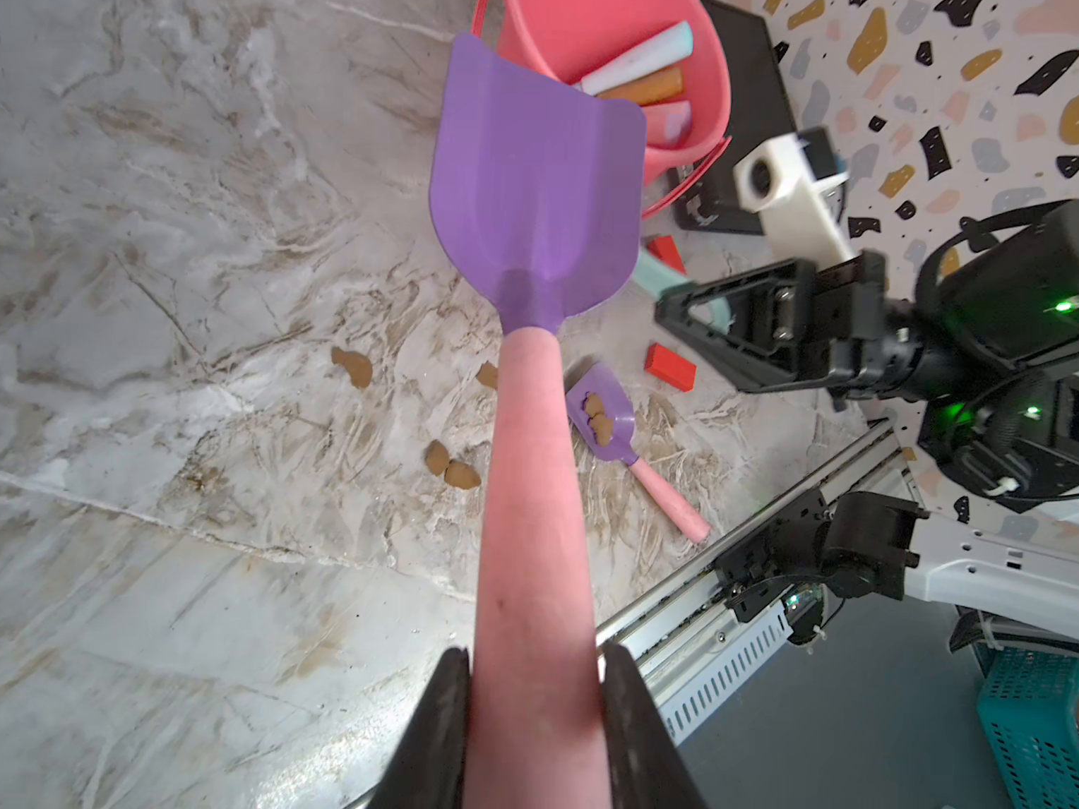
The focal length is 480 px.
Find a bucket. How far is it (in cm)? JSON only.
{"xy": [585, 10], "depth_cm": 44.1}
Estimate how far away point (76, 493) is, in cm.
31.3
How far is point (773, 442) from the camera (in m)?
0.604
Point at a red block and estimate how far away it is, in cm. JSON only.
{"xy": [666, 363], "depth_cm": 53.7}
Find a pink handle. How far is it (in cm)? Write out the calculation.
Position in the image: (666, 495)
Opposite edges: (635, 462), (704, 538)
Size in the image = √((704 - 635)² + (538 - 462)²) = 103 px
Actual size ≈ 10.1 cm
Depth = focal length · actual size / size in the image = 480 · 10.1 / 103 = 47.1 cm
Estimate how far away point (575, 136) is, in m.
0.163
